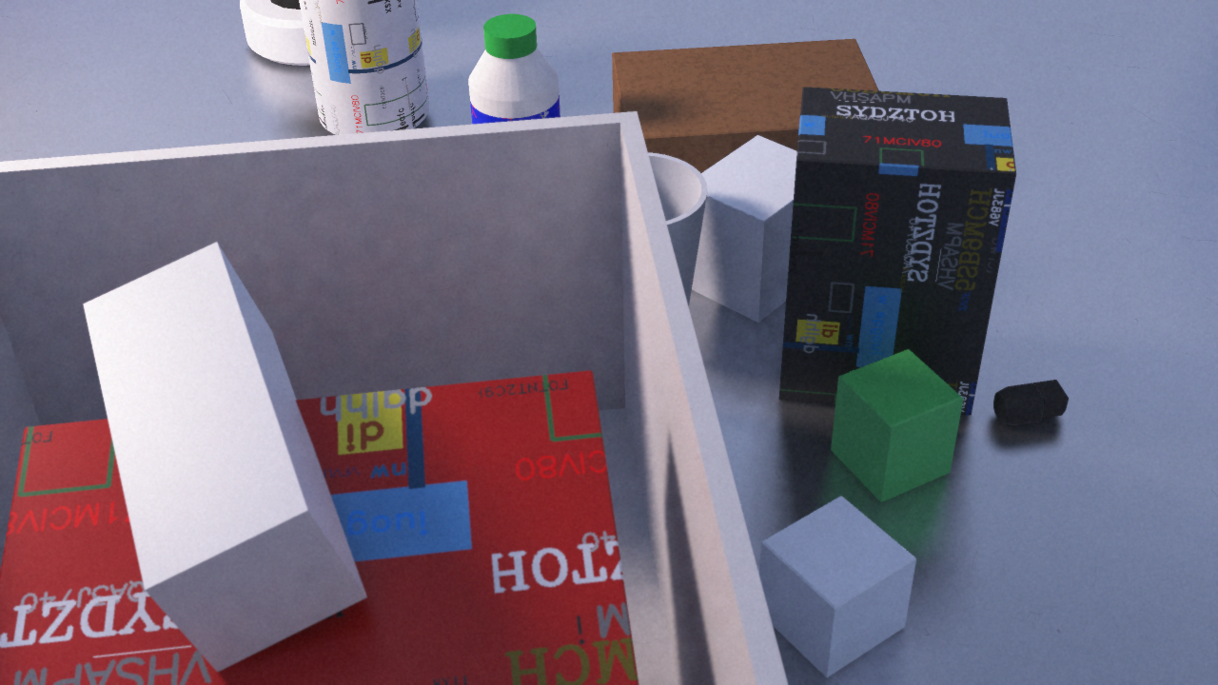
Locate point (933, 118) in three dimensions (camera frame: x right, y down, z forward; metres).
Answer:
(0.151, -0.104, 0.672)

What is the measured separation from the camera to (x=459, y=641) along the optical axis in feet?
1.565

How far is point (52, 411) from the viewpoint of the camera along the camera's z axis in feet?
2.265

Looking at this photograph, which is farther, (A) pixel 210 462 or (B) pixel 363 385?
(B) pixel 363 385

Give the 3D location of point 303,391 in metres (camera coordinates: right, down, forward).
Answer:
(-0.149, 0.024, 0.701)

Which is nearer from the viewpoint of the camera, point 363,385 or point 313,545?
point 313,545

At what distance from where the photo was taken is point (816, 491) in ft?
2.261

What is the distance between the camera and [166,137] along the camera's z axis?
952 millimetres

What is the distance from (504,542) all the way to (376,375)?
0.220 m

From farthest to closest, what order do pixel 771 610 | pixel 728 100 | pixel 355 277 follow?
pixel 728 100 > pixel 355 277 > pixel 771 610

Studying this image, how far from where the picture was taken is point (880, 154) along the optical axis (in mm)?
648

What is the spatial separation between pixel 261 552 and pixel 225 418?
5.4cm

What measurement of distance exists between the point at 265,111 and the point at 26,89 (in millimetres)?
177

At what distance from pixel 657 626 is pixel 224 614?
22.4 cm

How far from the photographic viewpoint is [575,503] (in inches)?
20.12

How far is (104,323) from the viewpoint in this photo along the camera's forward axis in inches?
20.58

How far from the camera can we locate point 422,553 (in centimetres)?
49.9
